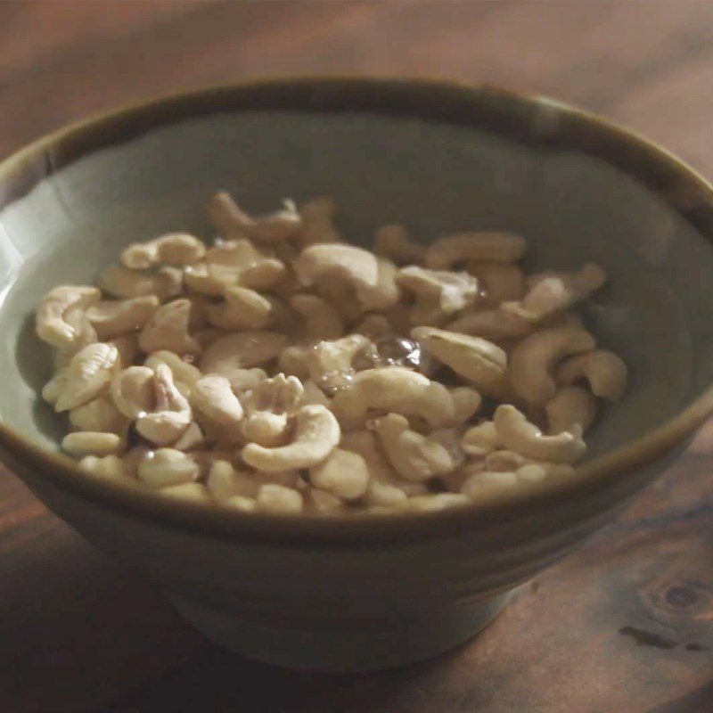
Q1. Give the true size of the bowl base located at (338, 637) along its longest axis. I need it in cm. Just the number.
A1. 6.9

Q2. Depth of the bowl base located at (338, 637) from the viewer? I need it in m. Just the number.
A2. 0.352

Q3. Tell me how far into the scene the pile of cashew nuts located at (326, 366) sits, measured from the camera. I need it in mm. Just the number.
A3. 393

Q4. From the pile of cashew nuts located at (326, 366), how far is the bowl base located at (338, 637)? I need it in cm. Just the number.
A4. 7.1

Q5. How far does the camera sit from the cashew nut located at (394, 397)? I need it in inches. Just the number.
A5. 15.0

